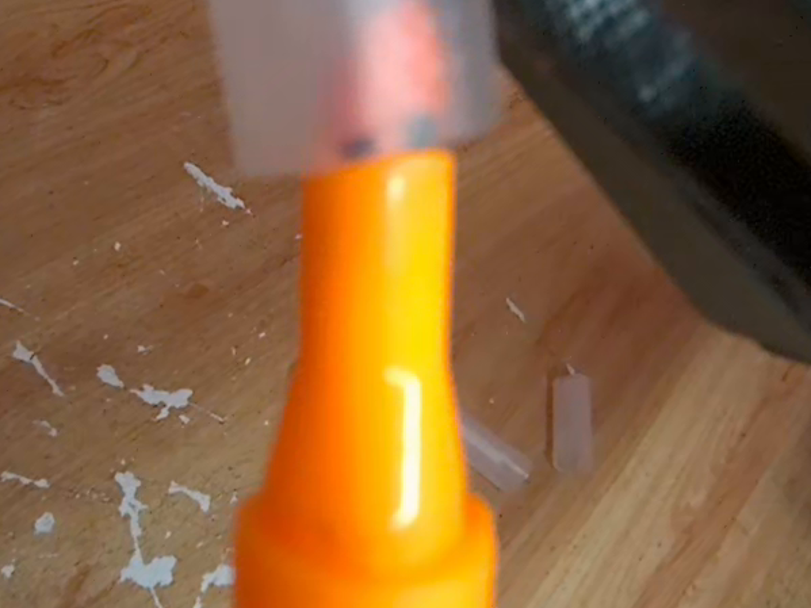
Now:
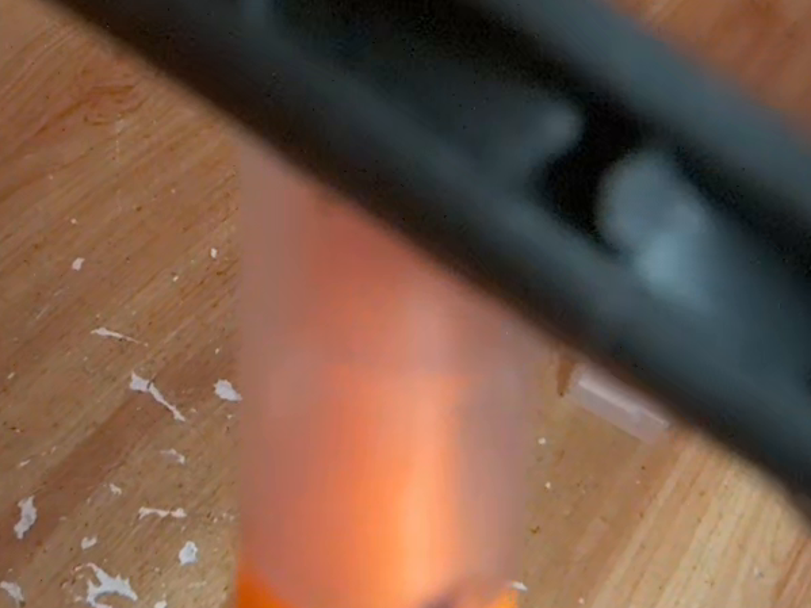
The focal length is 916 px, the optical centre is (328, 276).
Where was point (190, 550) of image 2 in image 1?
[47, 520]
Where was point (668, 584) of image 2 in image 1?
out of view
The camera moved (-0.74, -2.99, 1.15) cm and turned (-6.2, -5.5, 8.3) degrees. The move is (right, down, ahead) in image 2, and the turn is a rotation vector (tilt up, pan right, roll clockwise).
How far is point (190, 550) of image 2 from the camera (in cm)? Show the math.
Match in image 1: (47, 520)
Lens distortion: small, but non-square pixels can throw off triangulation
Depth ≈ 28.2 cm
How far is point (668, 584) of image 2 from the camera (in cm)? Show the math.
Match in image 1: out of view, so can't triangulate
Depth ≈ 31.3 cm
